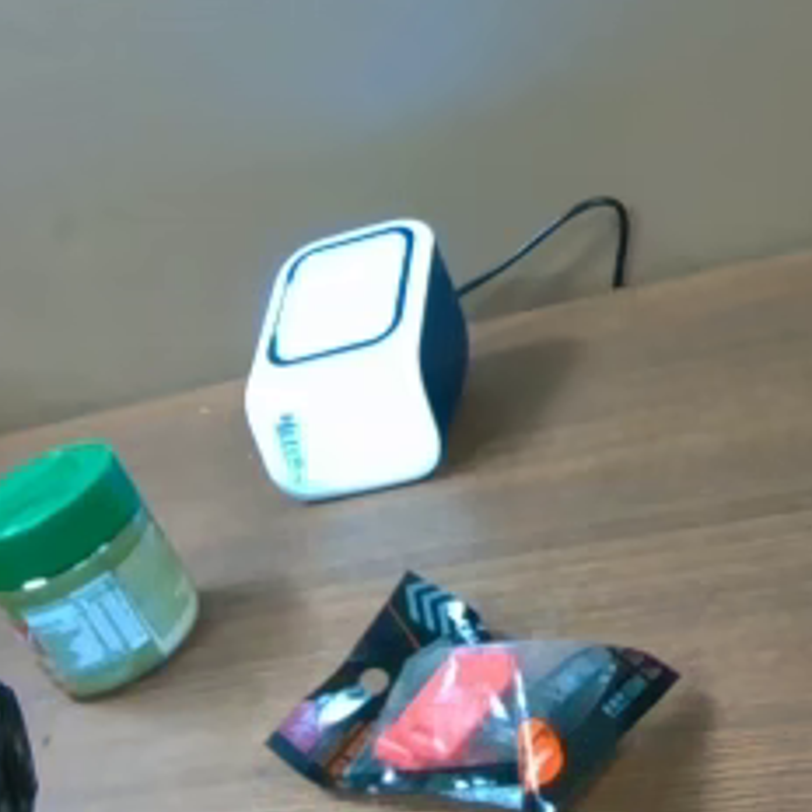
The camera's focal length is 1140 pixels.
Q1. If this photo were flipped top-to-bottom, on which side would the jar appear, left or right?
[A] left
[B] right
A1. A

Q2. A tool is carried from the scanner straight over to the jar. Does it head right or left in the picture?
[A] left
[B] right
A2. A

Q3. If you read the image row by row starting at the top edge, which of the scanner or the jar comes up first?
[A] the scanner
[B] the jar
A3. A

